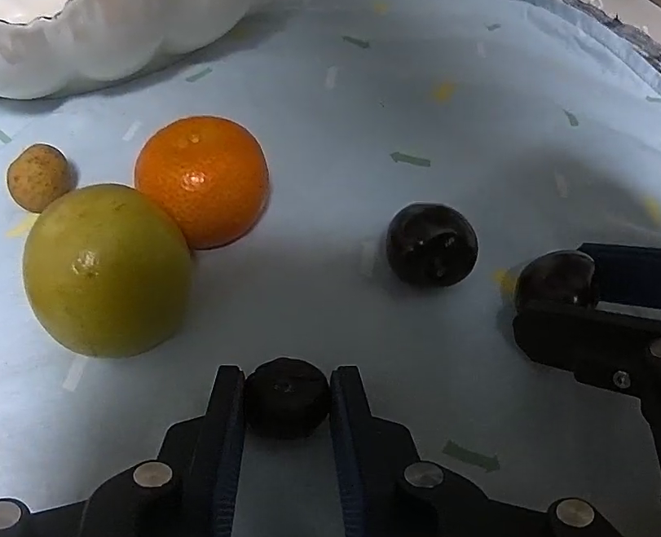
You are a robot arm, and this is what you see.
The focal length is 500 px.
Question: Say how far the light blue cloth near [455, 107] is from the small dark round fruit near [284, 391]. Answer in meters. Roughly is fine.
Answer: Approx. 0.16 m.

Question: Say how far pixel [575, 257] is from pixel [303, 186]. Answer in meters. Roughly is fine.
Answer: Approx. 0.10 m.

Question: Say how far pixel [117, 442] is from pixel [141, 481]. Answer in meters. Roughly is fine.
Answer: Approx. 0.05 m.

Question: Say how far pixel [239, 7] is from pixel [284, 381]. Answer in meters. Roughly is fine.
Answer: Approx. 0.18 m.

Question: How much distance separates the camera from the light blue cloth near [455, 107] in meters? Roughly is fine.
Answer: Approx. 0.22 m.

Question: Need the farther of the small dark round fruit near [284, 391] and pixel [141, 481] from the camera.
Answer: The small dark round fruit near [284, 391].

